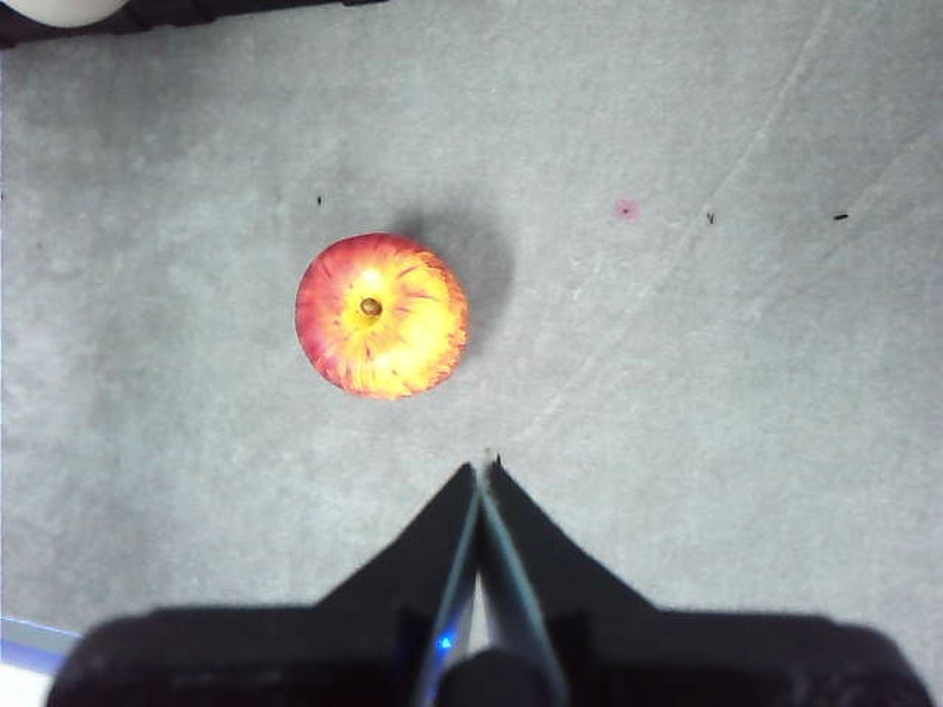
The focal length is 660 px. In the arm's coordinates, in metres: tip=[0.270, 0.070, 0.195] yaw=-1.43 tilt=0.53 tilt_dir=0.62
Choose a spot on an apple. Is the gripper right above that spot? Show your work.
Apple: at (380, 308)
Where the gripper would land: (584, 442)
Error right in the image ~ -0.080 m
Error up in the image ~ 0.058 m
Image right, in the arm's axes = (cos(yaw), sin(yaw)) = (cos(-1.43), sin(-1.43)) = (0.140, -0.990)
Image up, in the arm's axes = (-sin(yaw), cos(yaw)) = (0.990, 0.140)
Move = error right * image right + error up * image up = -0.080 * (0.140, -0.990) + 0.058 * (0.990, 0.140) = (0.046, 0.087) m
Target = tip + move = (0.270, 0.070) + (0.046, 0.087) = (0.316, 0.157) m
Distance to move = sqrt(0.046**2 + 0.087**2) = 0.098 m
Lined up (within 0.02 m)? 0.098 >= 0.02, so no
